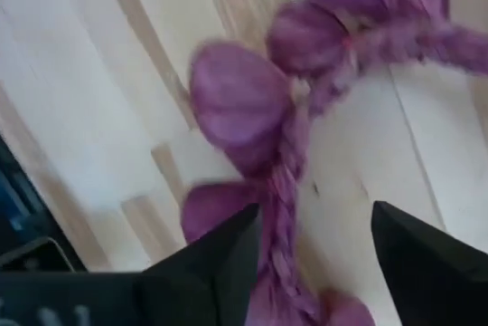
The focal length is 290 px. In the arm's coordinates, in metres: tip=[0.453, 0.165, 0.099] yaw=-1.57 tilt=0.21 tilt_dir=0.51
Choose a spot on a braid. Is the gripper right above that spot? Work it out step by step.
Braid: pixel (288, 172)
Where the gripper would land: (317, 164)
Gap right in the picture ≈ -0.016 m
Gap up in the picture ≈ 0.005 m (measured in the arm's xy plane; from this camera angle, the point appears below the landing spot)
Picture right, in the arm's axes = (cos(yaw), sin(yaw)) = (cos(-1.57), sin(-1.57)) = (0.001, -1.000)
Picture up, in the arm's axes = (-sin(yaw), cos(yaw)) = (1.000, 0.001)
Move = gap right * picture right + gap up * picture up = -0.016 * (0.001, -1.000) + 0.005 * (1.000, 0.001) = (0.005, 0.016) m
Target = tip + move = (0.453, 0.165) + (0.005, 0.016) = (0.458, 0.181) m
Length of the move = sqrt(0.005^2 + 0.016^2) = 0.017 m
Lined up (within 0.02 m)? 0.017 < 0.02, so yes
